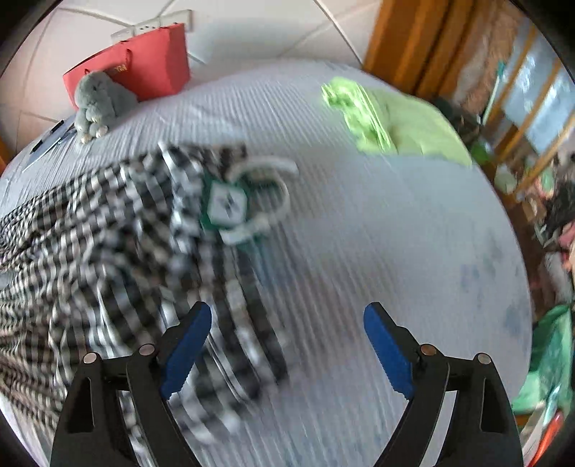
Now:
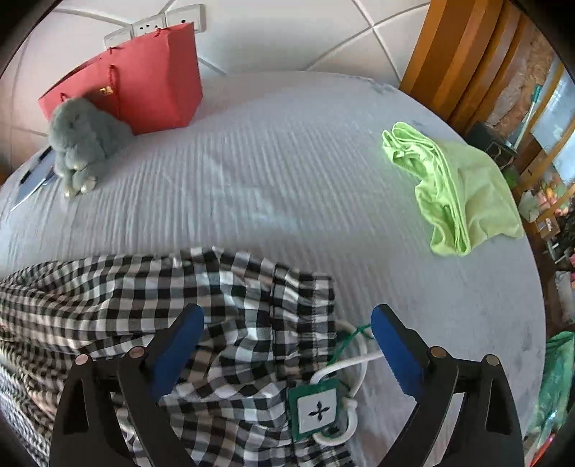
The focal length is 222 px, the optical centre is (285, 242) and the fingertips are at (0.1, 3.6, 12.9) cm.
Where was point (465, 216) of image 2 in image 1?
[388, 129]
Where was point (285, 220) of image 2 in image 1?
[240, 132]
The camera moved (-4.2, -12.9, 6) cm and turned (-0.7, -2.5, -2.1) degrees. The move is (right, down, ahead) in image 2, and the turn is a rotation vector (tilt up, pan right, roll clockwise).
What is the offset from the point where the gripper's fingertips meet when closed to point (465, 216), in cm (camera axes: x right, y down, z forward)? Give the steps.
Match in image 1: (388, 129)
Lens distortion: too large to triangulate
Depth by eye ~ 20.0 cm
Right of the camera ~ 21.7 cm
Down from the camera ~ -3.2 cm
Offset = (right, down, depth) - fingertips = (21.7, -3.2, 20.0) - (0.1, 3.6, 12.9) = (21.6, -6.8, 7.1) cm
Between the fingers? no
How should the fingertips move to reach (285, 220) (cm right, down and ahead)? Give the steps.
Match in image 1: (240, 132)
Lens distortion: too large to triangulate
Depth by eye ~ 19.8 cm
Right of the camera = (x - centre x) * depth / focal length = (285 - 285) * 19.8 / 222 = 0.0 cm
Down from the camera = (y - centre y) * depth / focal length = (220 - 242) * 19.8 / 222 = -2.0 cm
Offset = (right, down, depth) - fingertips = (0.0, -2.0, 19.8) - (0.1, 3.6, 12.9) = (-0.1, -5.6, 6.9) cm
Between the fingers? no
